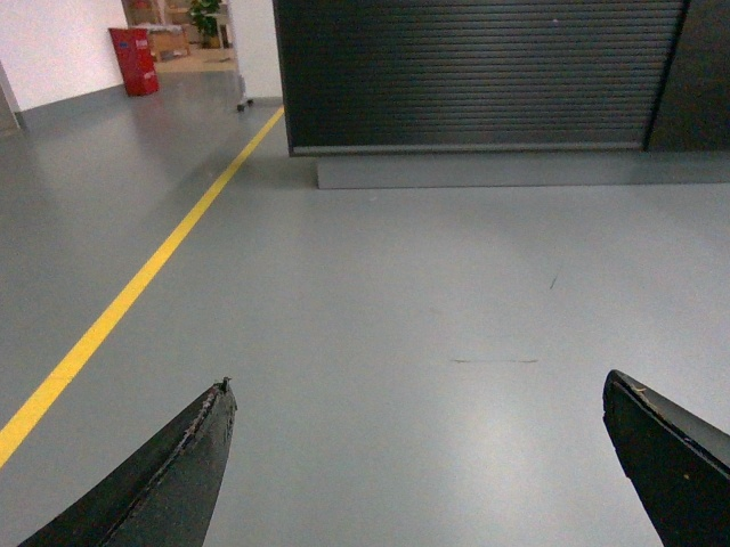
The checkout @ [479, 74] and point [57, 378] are 4.9 ft apart.
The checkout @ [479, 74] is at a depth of 5.1 ft.
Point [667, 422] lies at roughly 0.3 ft from the camera.
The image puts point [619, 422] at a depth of 0.3 ft.
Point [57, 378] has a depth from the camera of 3.1 ft.
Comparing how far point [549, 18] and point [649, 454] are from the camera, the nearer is point [649, 454].
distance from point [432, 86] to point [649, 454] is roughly 5.4 ft
